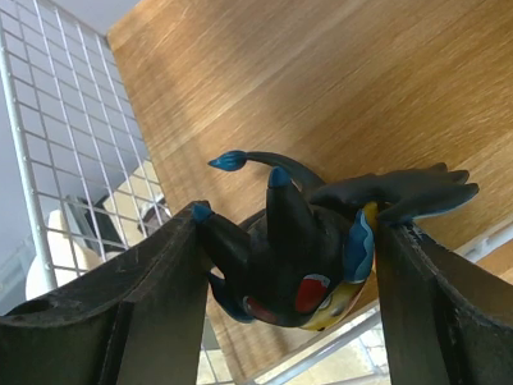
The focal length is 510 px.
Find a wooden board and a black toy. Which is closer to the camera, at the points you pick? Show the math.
Wooden board: pixel (397, 13), depth ≈ 19.0 cm
Black toy: pixel (294, 264), depth ≈ 11.2 cm
Depths: 11.2 < 19.0
Closer: black toy
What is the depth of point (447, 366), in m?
0.069
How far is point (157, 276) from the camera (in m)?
0.087
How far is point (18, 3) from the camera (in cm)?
21.1
